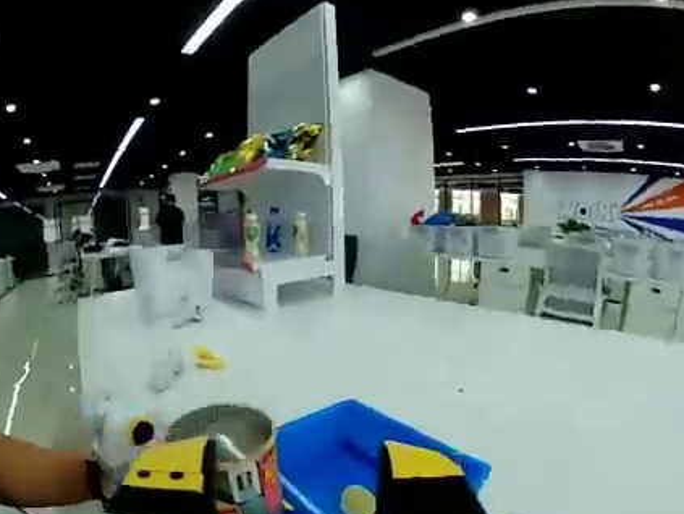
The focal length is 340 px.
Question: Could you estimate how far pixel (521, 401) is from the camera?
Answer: 0.52 m

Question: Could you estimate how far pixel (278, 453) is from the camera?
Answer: 0.36 m

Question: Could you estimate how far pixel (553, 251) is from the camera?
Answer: 2.07 m

